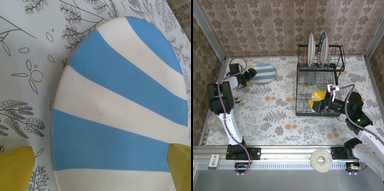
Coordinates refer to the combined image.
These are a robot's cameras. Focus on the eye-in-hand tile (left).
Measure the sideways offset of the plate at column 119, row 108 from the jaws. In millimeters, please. right by 18 mm
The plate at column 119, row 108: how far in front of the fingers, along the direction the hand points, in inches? 2.0 in
